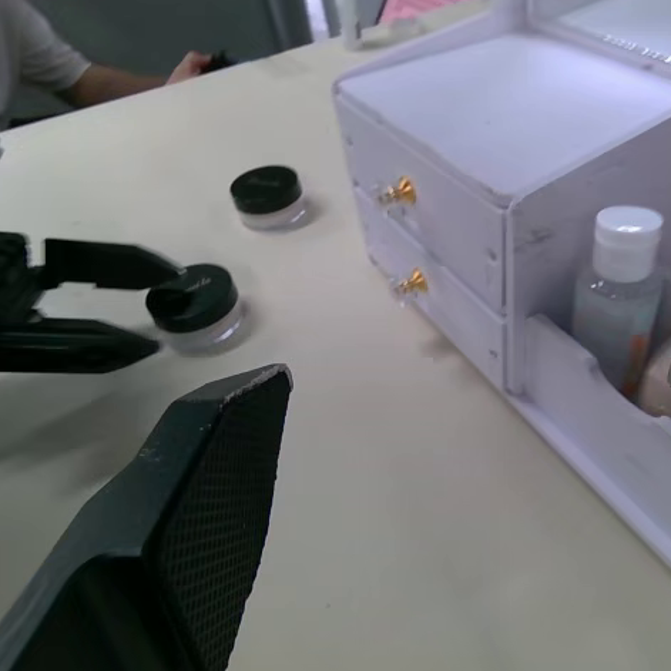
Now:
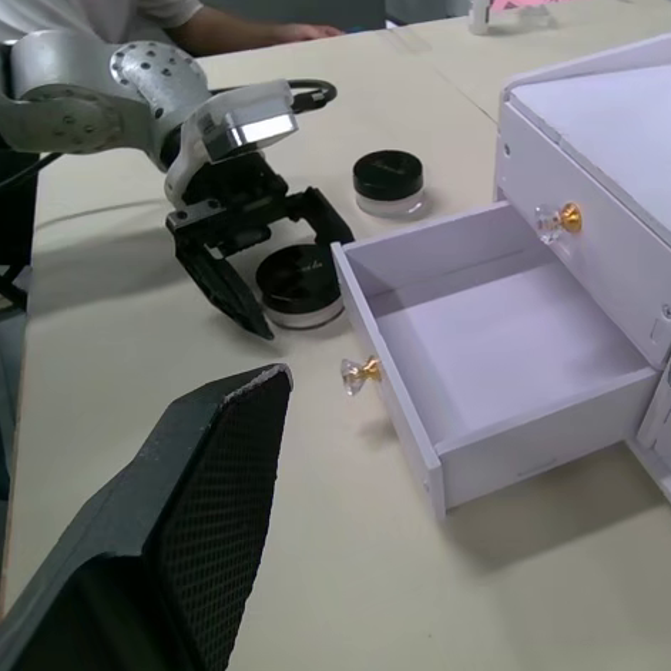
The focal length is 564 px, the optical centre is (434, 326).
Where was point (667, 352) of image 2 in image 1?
[502, 294]
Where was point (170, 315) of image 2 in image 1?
hidden
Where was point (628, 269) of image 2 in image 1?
[456, 225]
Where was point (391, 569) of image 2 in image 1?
[286, 549]
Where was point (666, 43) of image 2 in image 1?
[482, 22]
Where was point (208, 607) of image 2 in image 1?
on the gripper
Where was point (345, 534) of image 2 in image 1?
hidden
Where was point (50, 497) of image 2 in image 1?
out of view
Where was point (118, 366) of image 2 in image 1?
[7, 415]
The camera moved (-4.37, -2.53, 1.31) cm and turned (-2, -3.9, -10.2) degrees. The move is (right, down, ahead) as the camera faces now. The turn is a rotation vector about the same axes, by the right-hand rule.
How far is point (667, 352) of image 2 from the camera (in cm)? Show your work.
Match in image 1: (502, 294)
Lens distortion: small
Corrected for the turn = (502, 294) rotated by (2, 3.9, 10.2) degrees = (548, 290)
Parallax in x = 548 − 667 = -119 px
Pixels from centre = 548 − 434 = 114 px
Depth = (focal length × move right − pixels from centre × move ahead) / parallax = (564 × (-4.37) − 114 × 1.31) / (-119) = (-2464.68 − 149.34) / (-119) = -2614.02 / (-119) = 22.0 cm
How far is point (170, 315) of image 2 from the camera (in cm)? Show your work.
Match in image 1: hidden, so can't triangulate
Depth ≈ 33.9 cm
